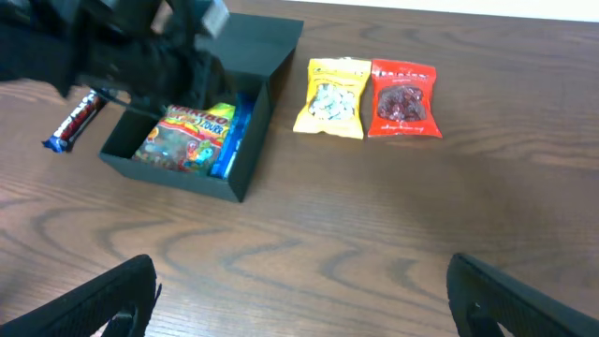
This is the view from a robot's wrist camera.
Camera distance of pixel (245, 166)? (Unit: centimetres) 45.1 cm.
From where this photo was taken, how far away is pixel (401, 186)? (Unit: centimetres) 46.2 cm.
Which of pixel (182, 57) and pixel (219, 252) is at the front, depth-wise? Pixel (182, 57).
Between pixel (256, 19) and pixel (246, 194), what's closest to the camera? Pixel (246, 194).
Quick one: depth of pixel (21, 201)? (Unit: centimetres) 48.0 cm.
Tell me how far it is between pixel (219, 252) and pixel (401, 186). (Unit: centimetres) 28.6 cm.
